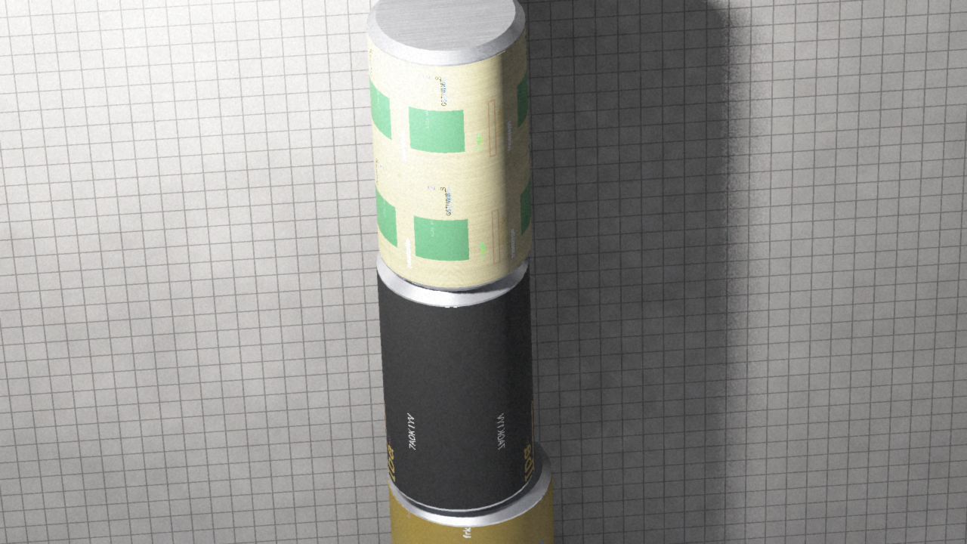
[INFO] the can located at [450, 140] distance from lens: 1.66 meters.
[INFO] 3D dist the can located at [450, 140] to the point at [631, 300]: 0.21 meters.
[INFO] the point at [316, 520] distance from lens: 1.91 meters.
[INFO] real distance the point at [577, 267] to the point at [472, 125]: 0.19 meters.
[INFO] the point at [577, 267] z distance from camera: 1.83 meters.
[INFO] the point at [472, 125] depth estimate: 1.66 meters.
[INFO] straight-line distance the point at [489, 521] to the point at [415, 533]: 0.04 meters.
